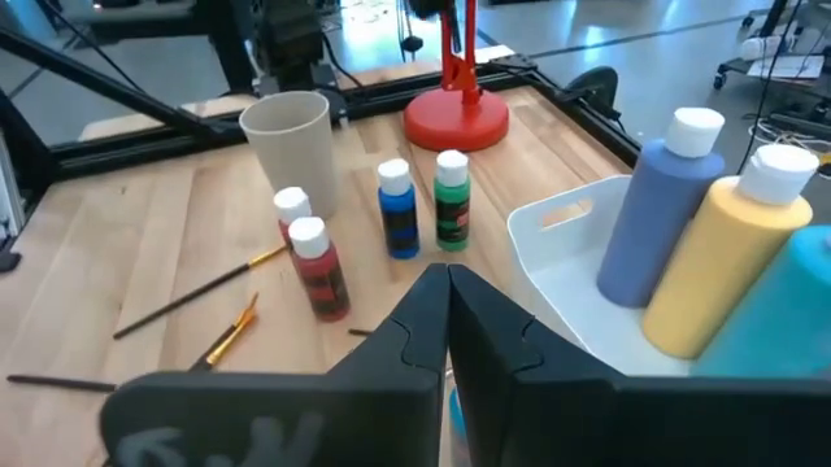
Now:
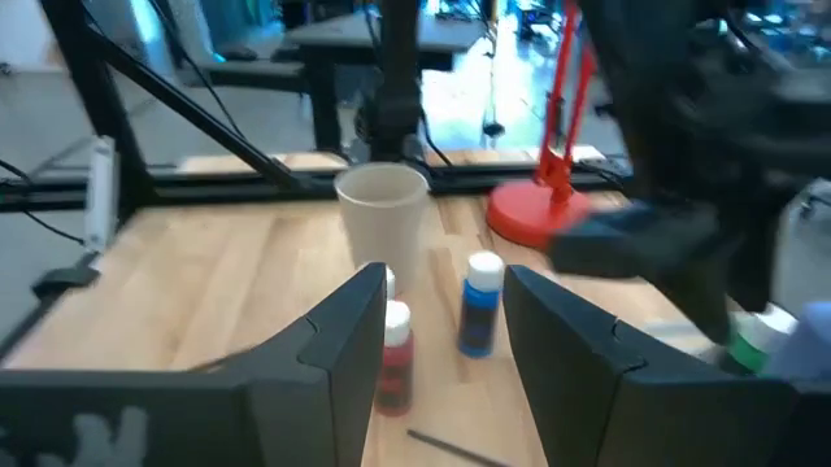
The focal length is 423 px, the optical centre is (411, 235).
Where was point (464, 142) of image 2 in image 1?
[388, 62]
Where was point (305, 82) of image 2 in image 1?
[203, 22]
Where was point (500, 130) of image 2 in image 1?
[418, 43]
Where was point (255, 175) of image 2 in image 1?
[164, 129]
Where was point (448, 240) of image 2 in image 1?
[369, 159]
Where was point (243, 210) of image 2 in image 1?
[160, 168]
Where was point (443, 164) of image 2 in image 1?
[353, 85]
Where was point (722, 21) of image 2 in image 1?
out of view
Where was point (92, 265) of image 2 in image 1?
[13, 249]
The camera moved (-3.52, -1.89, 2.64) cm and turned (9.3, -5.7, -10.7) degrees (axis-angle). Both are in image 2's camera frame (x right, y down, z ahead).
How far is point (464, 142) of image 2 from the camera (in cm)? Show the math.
In image 1: (388, 62)
Lens distortion: small
With the camera's turn undone = (388, 62) rotated by (-9.3, 5.7, 10.7) degrees = (455, 140)
Parallax in x = 455 - 464 = -9 px, too small to triangulate
Depth ≈ 298.6 cm
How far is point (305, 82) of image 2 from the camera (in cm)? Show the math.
In image 1: (203, 22)
Lens distortion: small
With the camera's turn undone = (203, 22) rotated by (-9.3, 5.7, 10.7) degrees = (297, 81)
Parallax in x = 297 - 305 = -8 px, too small to triangulate
Depth ≈ 106.9 cm
